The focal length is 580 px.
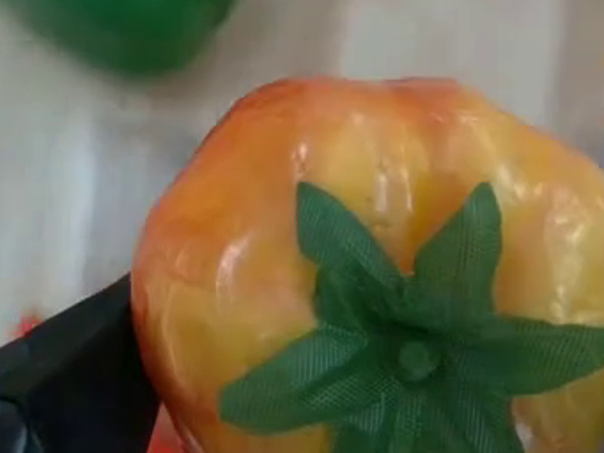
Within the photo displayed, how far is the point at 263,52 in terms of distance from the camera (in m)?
0.214

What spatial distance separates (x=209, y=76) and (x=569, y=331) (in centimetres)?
17.1

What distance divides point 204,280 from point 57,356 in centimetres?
2.0

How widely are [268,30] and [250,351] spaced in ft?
0.557

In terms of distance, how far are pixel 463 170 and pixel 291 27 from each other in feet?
0.525

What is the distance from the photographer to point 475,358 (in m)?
0.070

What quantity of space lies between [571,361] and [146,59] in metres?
0.145

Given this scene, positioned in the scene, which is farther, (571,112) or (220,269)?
(571,112)

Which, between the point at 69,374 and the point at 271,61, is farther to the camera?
the point at 271,61

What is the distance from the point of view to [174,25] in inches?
6.36

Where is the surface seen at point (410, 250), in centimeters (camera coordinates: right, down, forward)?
(1.4, 0.3, 7.2)

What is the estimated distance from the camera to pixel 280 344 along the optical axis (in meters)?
0.070

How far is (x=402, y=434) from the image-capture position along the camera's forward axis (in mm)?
70

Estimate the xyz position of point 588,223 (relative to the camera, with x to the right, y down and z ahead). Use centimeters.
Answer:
(3.8, 0.0, 7.4)

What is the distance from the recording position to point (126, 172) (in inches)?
8.27

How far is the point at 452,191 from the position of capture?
7.2cm

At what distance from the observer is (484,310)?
70mm

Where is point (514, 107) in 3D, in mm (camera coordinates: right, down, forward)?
(85, -48, 223)

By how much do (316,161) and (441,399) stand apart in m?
0.033

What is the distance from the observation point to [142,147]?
21.1 cm

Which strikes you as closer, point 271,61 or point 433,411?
point 433,411
